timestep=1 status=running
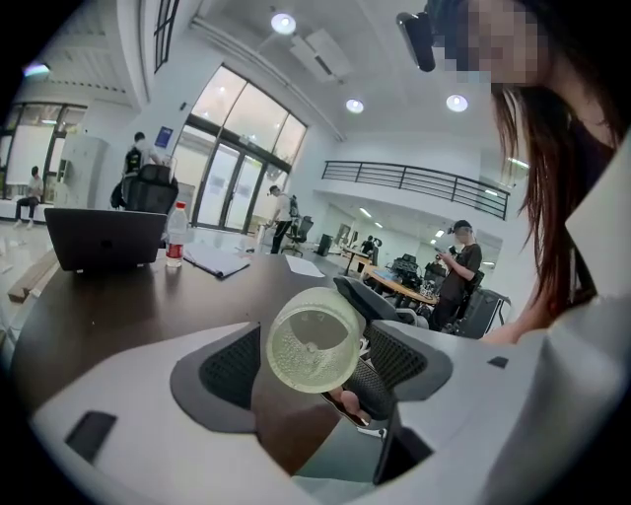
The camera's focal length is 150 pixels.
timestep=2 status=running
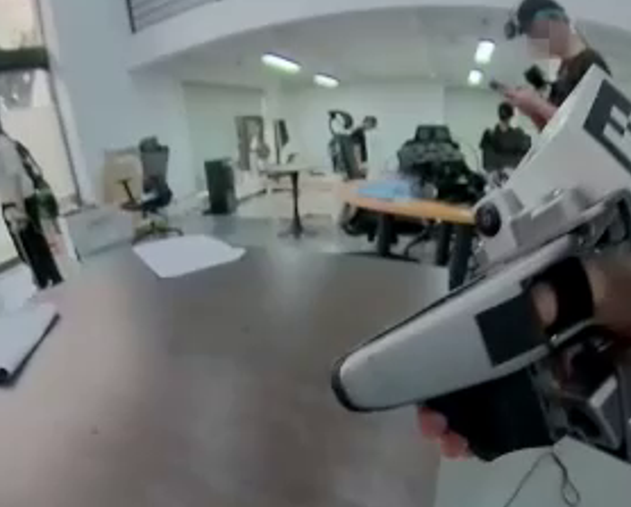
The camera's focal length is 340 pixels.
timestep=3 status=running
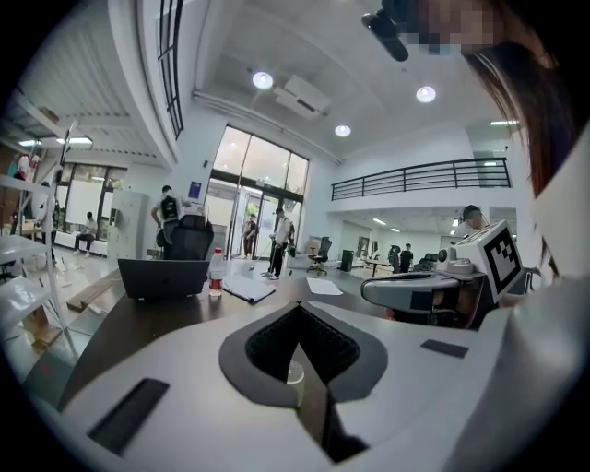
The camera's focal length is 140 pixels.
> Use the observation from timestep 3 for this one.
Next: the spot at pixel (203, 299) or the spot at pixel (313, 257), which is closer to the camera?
the spot at pixel (203, 299)
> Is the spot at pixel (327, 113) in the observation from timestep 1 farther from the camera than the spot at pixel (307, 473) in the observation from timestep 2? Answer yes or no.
yes
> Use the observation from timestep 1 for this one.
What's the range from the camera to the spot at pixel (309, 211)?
about 5.54m
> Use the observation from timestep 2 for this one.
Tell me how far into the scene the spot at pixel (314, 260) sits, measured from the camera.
about 0.78m
